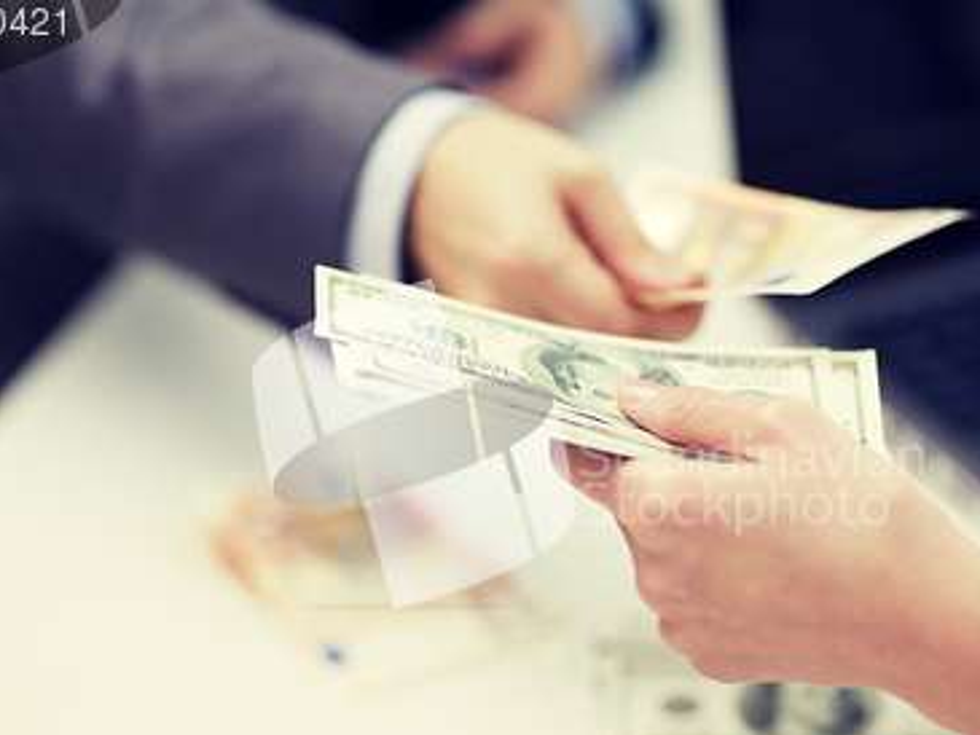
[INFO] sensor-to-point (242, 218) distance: 42.6 cm
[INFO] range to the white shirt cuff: 39.2 cm
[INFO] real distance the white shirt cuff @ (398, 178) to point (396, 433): 8.4 cm
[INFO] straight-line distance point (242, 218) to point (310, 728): 18.7 cm
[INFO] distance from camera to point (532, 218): 37.1 cm
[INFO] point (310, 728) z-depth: 34.2 cm
